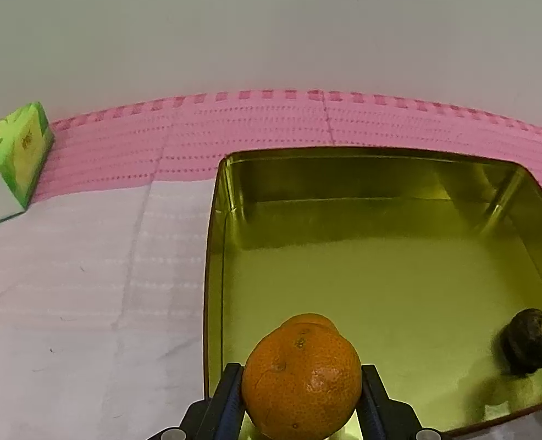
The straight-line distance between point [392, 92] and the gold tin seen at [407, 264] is 0.250 metres.
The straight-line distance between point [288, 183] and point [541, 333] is 0.192 metres.
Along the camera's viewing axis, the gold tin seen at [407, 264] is 0.211 metres out.
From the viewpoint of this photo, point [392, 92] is 0.369 metres away.
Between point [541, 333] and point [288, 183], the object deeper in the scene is point [288, 183].
